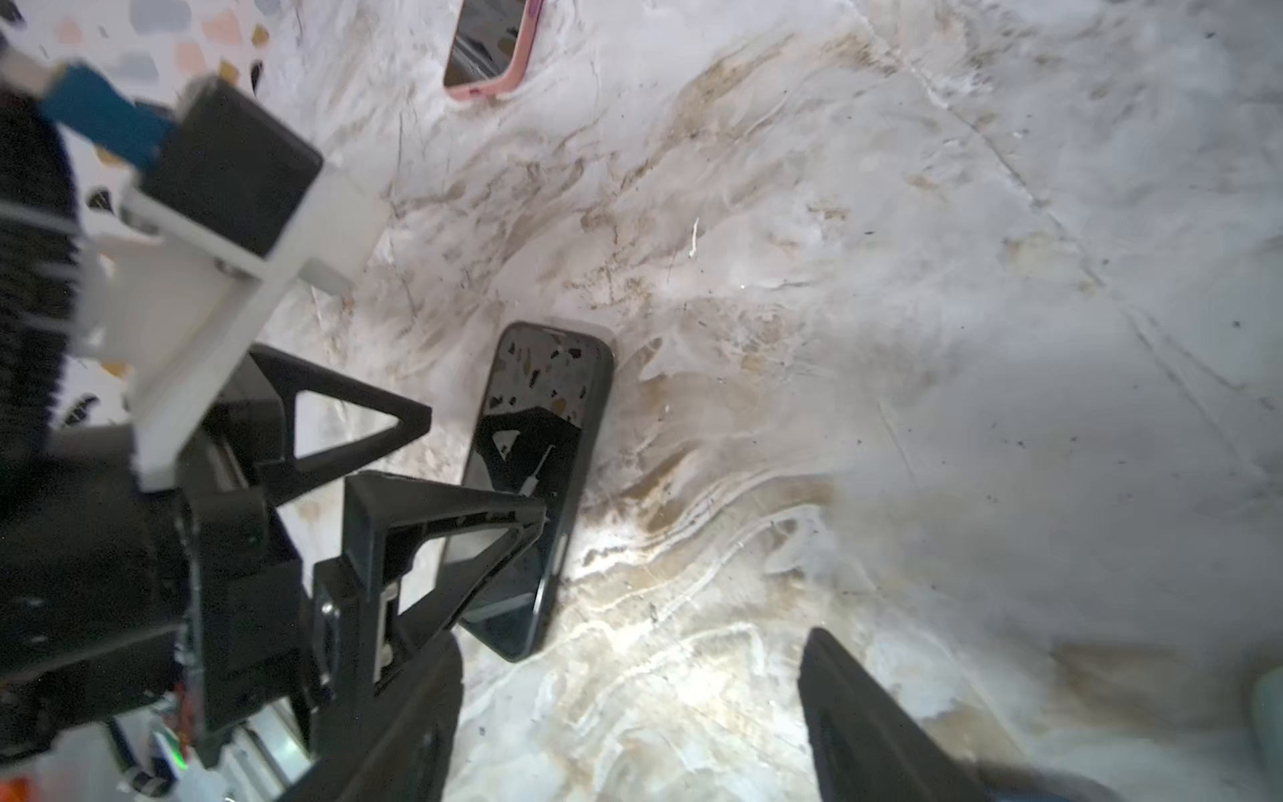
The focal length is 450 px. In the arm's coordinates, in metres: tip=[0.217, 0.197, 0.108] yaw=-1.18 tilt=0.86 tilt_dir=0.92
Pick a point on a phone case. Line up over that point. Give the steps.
Phone case: at (501, 85)
Spot straight below the gripper: (753, 591)
Offset right in the picture ≈ -0.142 m
Offset up in the picture ≈ 0.287 m
Picture right, in the arm's axes = (cos(yaw), sin(yaw)) = (cos(-1.18), sin(-1.18)) = (0.381, -0.925)
Picture up, in the arm's axes = (-sin(yaw), cos(yaw)) = (0.925, 0.381)
Move = offset right × picture right + offset up × picture up = -0.142 × (0.381, -0.925) + 0.287 × (0.925, 0.381) = (0.211, 0.241) m
New position = tip + move = (0.217, 0.197) + (0.211, 0.241) = (0.428, 0.438) m
Distance to move = √(0.211² + 0.241²) = 0.320 m
Lined up before the move (within 0.02 m)? 0.320 ≥ 0.02, so no
